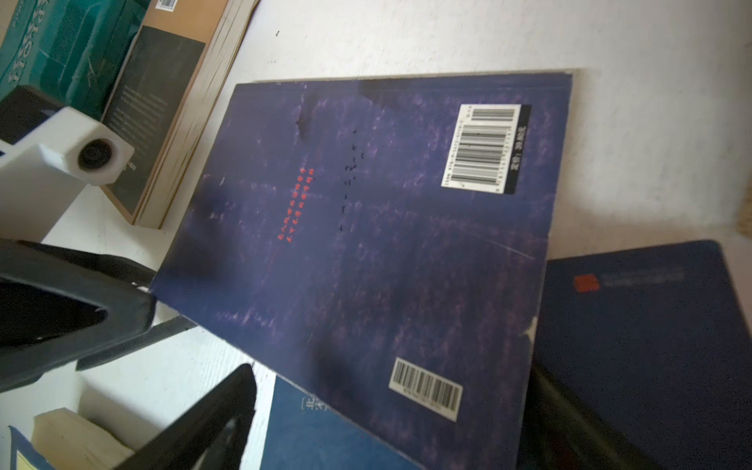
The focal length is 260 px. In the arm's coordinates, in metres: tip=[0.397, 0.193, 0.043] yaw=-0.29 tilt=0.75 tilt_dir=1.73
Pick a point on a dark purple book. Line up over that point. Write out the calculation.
Dark purple book: at (367, 243)
Going straight down, the gripper lands at: (393, 372)
Error right in the picture ~ -0.013 m
Error up in the picture ~ 0.048 m
Picture right, in the arm's axes = (cos(yaw), sin(yaw)) = (cos(-0.29), sin(-0.29)) = (0.958, -0.286)
Picture up, in the arm's axes = (-sin(yaw), cos(yaw)) = (0.286, 0.958)
Move = error right * picture right + error up * picture up = -0.013 * (0.958, -0.286) + 0.048 * (0.286, 0.958) = (0.001, 0.050) m
Goal = tip + move = (0.397, 0.193) + (0.001, 0.050) = (0.398, 0.243) m
Length of the move = sqrt(0.001**2 + 0.050**2) = 0.050 m
Lined up before the move (within 0.02 m)? 0.050 >= 0.02, so no
